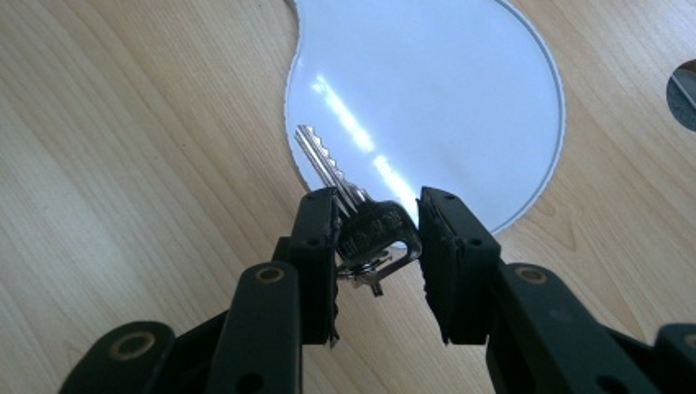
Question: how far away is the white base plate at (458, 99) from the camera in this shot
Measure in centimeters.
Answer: 21.9 cm

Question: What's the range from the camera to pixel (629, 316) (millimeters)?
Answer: 222 mm

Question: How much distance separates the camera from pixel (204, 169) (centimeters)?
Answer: 21.8 cm

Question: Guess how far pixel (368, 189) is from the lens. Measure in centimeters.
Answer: 21.0 cm

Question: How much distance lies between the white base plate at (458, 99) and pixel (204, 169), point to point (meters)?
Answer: 0.162 m

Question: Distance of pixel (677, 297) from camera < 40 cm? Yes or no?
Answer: yes

